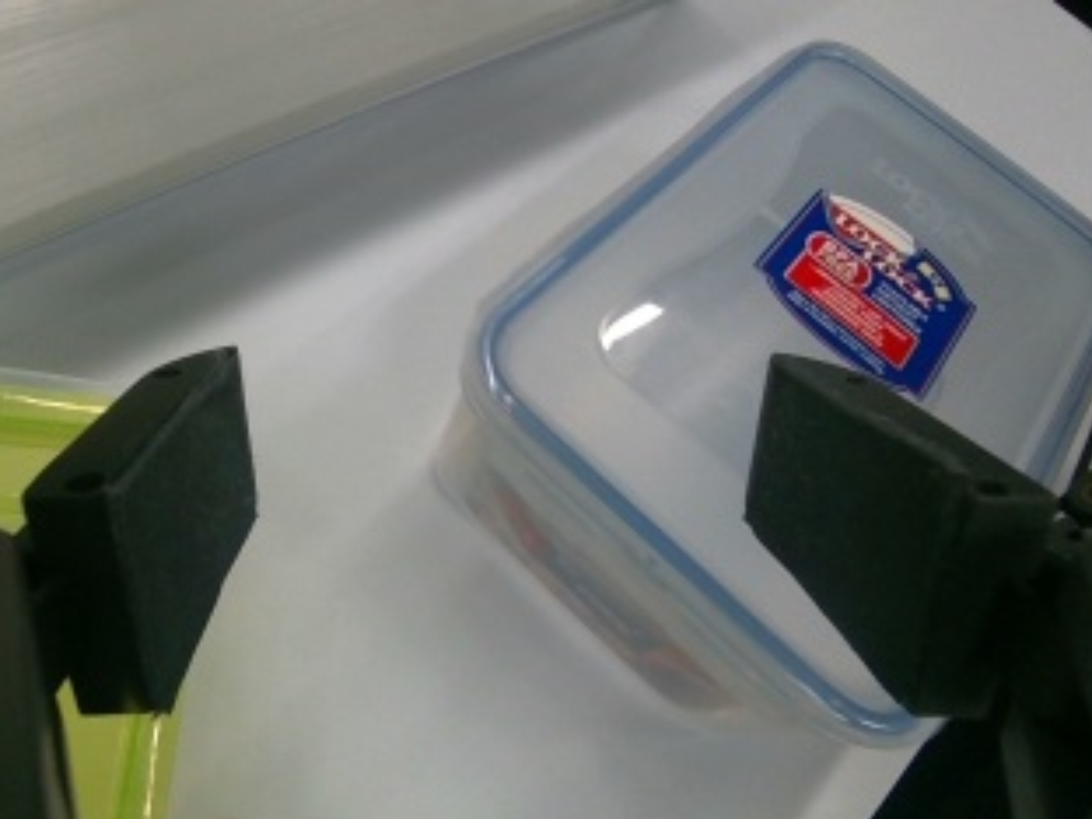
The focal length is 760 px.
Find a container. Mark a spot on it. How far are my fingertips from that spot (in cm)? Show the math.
Where the fingertips would meet: pixel (485, 387), depth ≈ 10.8 cm
Container: pixel (831, 236), depth ≈ 19.7 cm
Forward = object depth - fingertip depth = 19.7 - 10.8 = 8.9 cm
Right of the fingertips ≈ 9.4 cm
Down from the fingertips ≈ -4.3 cm
Straight-line distance = √(forward² + right² + down²) = √(8.9² + 9.4² + (-4.3)²) = 13.6 cm
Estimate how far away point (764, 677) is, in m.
0.146
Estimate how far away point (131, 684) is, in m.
0.078
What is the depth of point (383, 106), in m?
0.278
